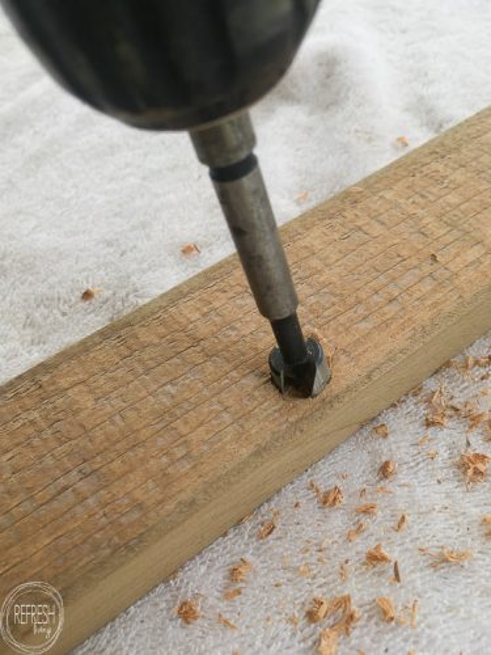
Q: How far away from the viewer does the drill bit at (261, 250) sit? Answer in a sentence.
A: It's about 27.2cm away.
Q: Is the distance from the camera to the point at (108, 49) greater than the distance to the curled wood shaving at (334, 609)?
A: no
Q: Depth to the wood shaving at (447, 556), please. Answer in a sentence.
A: Its depth is about 31.7cm.
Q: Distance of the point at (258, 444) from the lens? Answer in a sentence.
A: The point at (258, 444) sits about 31.2cm away.
